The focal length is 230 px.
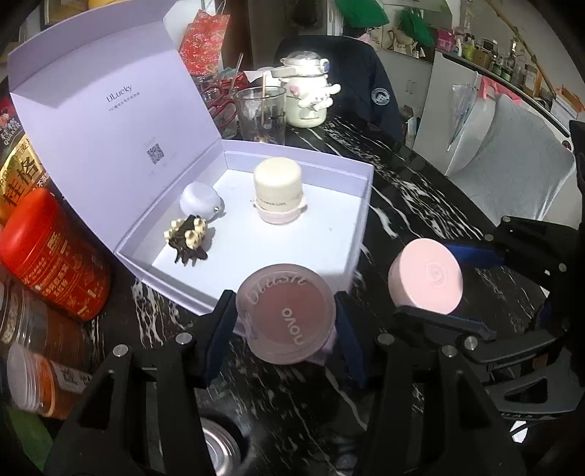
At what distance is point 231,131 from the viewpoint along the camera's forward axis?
404mm

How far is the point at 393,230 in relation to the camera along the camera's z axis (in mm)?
265

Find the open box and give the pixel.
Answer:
(360, 205)

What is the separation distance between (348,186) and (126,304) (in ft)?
1.066

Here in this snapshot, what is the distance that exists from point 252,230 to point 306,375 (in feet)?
0.569

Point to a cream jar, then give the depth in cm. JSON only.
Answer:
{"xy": [279, 190], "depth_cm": 22.9}

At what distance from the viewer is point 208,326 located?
80 mm

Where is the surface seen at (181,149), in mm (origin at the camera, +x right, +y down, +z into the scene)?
(-131, -107, 248)

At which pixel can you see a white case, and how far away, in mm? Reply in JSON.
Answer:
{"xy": [200, 200], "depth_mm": 248}

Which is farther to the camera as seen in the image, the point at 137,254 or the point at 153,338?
the point at 137,254

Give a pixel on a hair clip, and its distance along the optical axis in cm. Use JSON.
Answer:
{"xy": [188, 238], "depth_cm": 20.9}

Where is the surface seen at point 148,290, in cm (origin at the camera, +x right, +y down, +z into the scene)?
(-16.0, 6.6, 22.2)

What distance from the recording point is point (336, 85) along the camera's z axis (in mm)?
365

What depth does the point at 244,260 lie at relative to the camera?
0.798 ft

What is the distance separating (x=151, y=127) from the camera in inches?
8.04

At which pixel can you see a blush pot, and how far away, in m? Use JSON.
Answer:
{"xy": [286, 311], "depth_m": 0.112}

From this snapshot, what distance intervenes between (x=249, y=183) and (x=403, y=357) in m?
0.303

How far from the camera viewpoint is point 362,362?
6.4cm

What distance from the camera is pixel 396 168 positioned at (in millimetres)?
350

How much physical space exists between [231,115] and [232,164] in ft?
0.329

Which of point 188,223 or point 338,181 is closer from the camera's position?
point 188,223

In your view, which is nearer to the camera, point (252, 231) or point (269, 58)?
point (252, 231)
